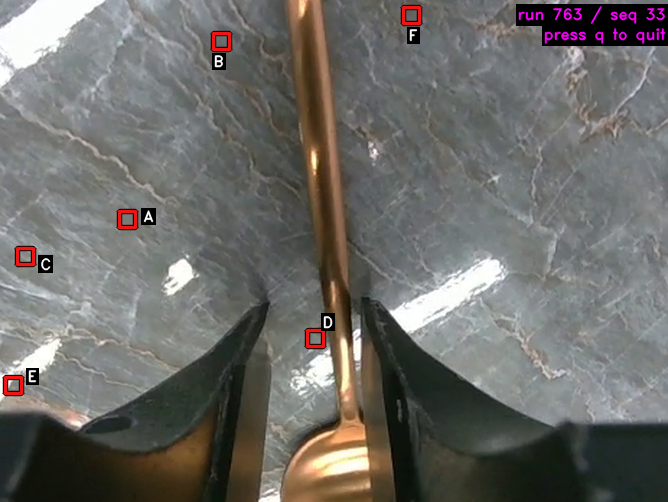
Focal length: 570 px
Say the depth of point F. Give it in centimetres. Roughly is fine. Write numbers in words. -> Eleven centimetres
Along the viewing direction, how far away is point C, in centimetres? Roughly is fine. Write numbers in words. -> Thirteen centimetres
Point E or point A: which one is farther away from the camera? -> Point E
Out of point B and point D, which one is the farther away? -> Point D
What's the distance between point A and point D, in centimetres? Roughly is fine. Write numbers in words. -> Six centimetres
